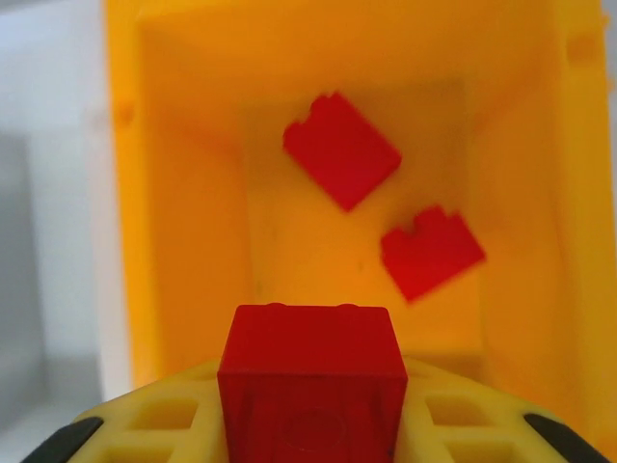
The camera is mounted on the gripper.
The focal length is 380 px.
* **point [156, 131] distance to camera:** 109 mm
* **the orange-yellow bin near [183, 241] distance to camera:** 120 mm
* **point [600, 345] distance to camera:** 92 mm
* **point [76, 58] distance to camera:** 192 mm
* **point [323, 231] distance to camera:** 170 mm
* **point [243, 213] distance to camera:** 169 mm
